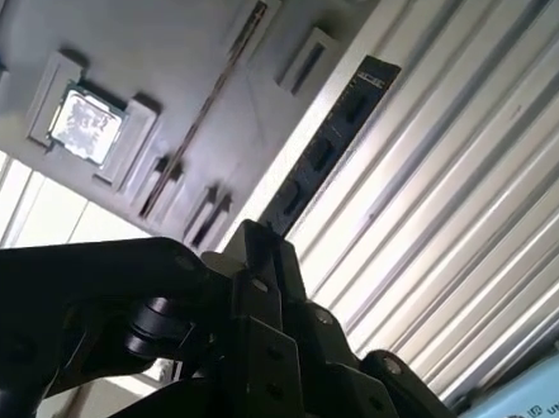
The real-world width of the processor chip at <88, 123> is close to 3.5 centimeters.
